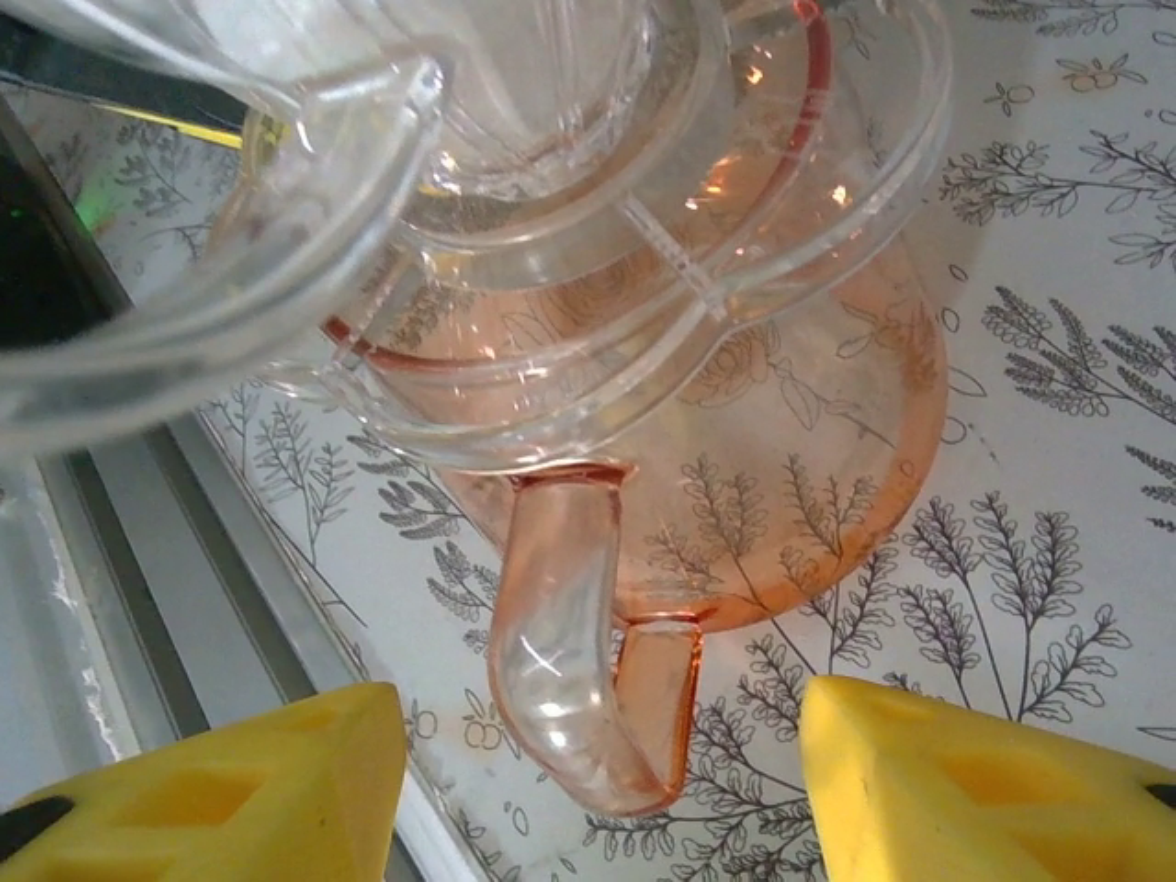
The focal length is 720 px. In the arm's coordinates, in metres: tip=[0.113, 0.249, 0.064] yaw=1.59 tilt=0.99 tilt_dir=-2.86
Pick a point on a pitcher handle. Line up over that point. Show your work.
Pitcher handle: at (610, 735)
Where the gripper would land: (602, 713)
Error right in the image ≈ 0.006 m
Error up in the image ≈ -0.004 m
Image right, in the arm's axes = (cos(yaw), sin(yaw)) = (cos(1.59), sin(1.59)) = (-0.019, 1.000)
Image up, in the arm's axes = (-sin(yaw), cos(yaw)) = (-1.000, -0.019)
Move = error right × image right + error up × image up = 0.006 × (-0.019, 1.000) + (-0.004) × (-1.000, -0.019) = (0.004, 0.006) m
Goal = tip + move = (0.113, 0.249) + (0.004, 0.006) = (0.117, 0.255) m
Length of the move = √(0.004² + 0.006²) = 0.007 m
Already lined up (within 0.02 m)? 0.007 < 0.02, so yes
